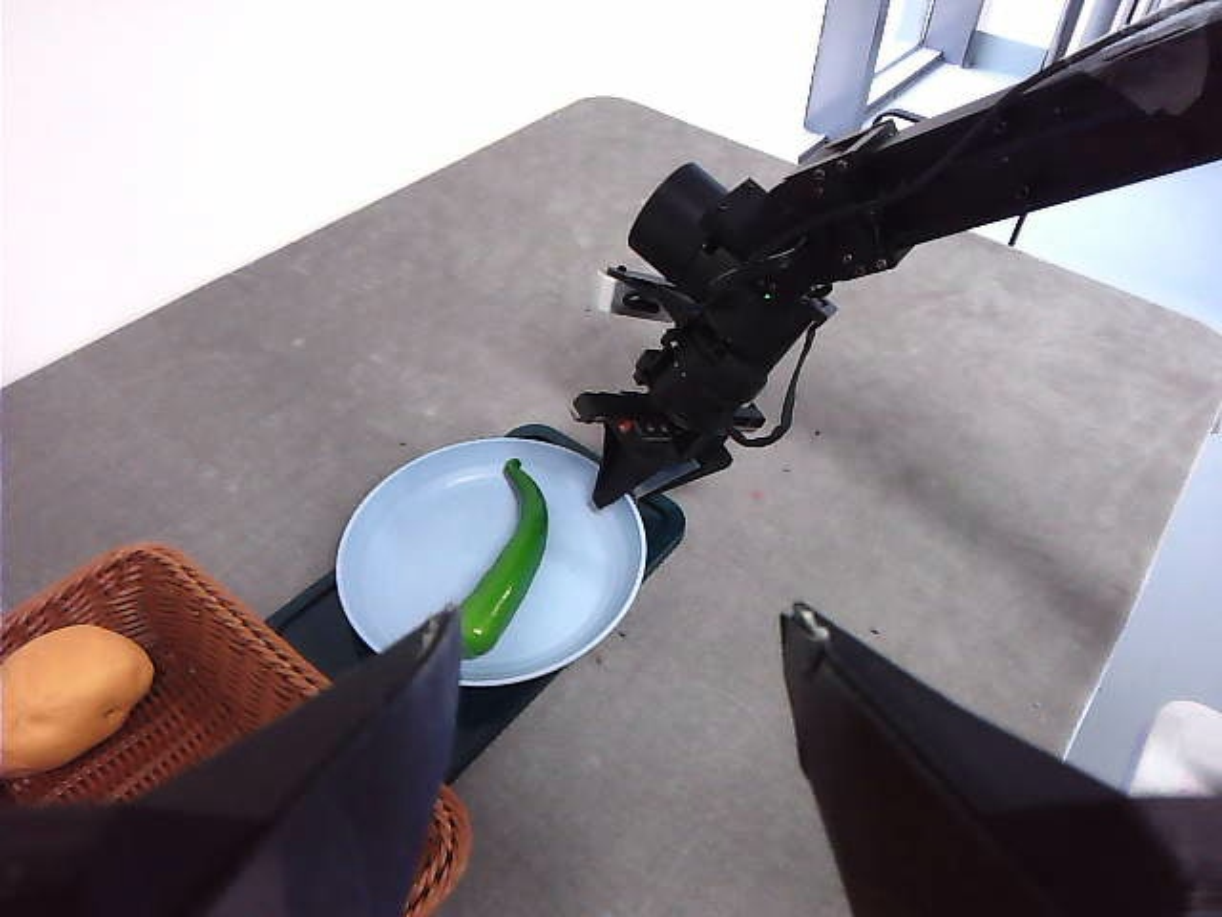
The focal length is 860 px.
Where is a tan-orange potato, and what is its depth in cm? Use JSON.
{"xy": [67, 690], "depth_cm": 44.8}
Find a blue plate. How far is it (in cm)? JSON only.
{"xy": [413, 556], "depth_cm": 59.2}
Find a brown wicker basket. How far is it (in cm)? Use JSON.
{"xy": [193, 650], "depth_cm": 51.1}
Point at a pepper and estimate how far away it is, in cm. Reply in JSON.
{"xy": [506, 556], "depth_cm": 57.1}
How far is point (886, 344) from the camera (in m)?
0.78
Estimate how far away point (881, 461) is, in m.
0.68
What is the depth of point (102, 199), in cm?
69.1
